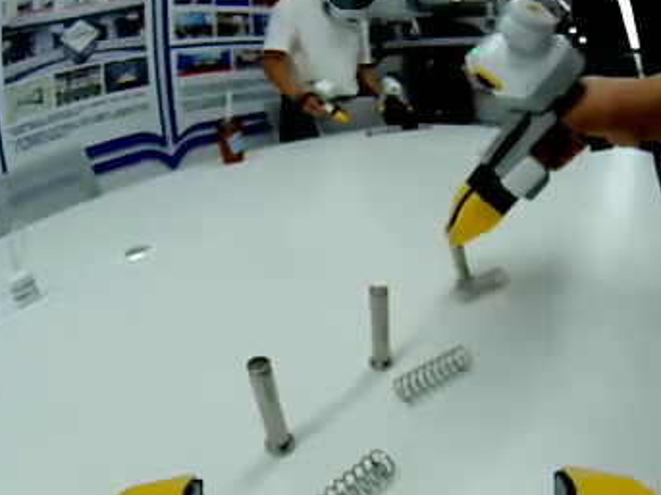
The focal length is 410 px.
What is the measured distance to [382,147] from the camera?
1.128 m

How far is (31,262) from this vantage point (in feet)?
1.788

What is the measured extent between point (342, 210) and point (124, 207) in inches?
19.37

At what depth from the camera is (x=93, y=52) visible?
1738 mm

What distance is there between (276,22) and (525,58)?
1440mm

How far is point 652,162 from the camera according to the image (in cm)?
96.0

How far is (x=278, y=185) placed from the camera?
0.776 metres

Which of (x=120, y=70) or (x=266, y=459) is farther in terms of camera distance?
(x=120, y=70)

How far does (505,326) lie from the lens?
11.31 inches

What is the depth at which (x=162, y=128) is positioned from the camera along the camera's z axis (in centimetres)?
219.3

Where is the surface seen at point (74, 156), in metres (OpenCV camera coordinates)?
(-0.754, -0.282, 1.011)

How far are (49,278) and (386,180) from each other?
1.946 feet

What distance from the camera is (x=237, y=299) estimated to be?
0.365m

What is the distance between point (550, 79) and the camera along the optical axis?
23.9 cm

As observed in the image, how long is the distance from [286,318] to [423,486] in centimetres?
18.6

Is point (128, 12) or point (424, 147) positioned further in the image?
point (128, 12)

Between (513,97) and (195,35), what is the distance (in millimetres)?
2442

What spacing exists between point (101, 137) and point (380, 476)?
228.3 centimetres

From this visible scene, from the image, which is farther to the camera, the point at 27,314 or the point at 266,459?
the point at 27,314

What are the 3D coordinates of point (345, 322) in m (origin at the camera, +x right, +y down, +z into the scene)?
(0.012, 0.058, 0.314)

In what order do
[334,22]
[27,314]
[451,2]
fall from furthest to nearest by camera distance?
[451,2]
[334,22]
[27,314]

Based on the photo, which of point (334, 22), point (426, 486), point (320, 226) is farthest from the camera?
point (334, 22)

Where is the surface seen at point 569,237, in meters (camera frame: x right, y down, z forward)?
(0.292, -0.018, 0.442)
